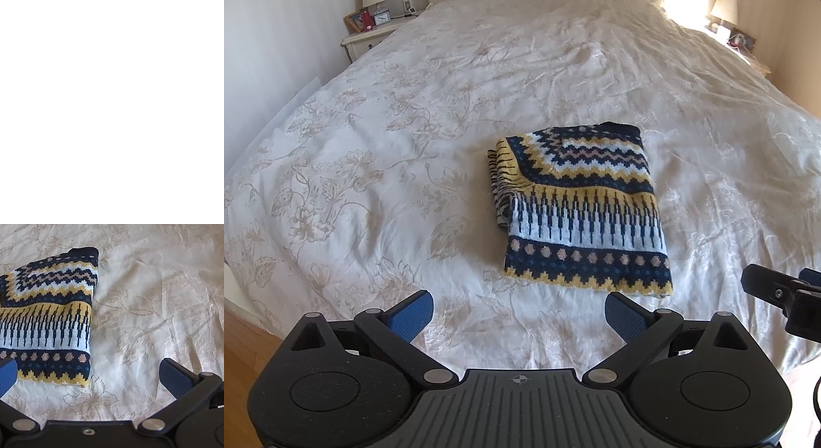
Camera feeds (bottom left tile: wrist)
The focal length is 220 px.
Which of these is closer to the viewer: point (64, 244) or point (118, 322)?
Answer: point (118, 322)
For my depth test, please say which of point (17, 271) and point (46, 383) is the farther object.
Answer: point (17, 271)
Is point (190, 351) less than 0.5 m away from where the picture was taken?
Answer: yes
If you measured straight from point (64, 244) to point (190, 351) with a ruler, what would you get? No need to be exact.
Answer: 0.41 m
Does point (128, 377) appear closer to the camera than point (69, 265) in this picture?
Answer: yes
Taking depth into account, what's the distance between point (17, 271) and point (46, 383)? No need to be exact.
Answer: 0.25 m
